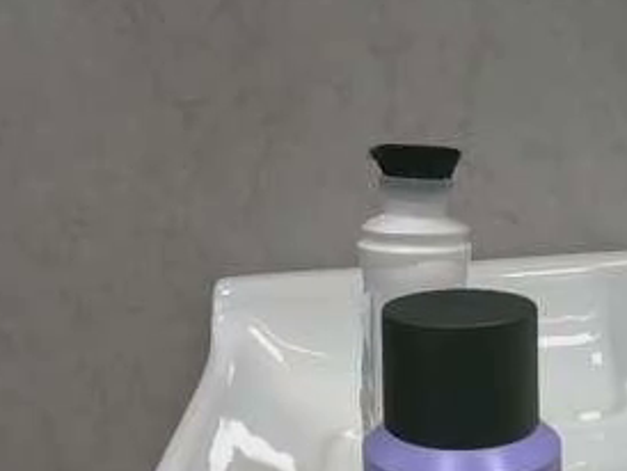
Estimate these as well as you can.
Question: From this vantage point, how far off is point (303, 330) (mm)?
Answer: 479

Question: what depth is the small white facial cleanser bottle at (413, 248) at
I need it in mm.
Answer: 302

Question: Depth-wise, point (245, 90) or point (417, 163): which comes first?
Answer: point (417, 163)

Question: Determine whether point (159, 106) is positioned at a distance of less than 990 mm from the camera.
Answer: yes

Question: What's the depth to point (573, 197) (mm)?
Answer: 505

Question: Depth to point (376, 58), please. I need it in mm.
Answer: 496

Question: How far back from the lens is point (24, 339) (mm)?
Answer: 525

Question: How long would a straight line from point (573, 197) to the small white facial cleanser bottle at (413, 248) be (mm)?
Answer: 234

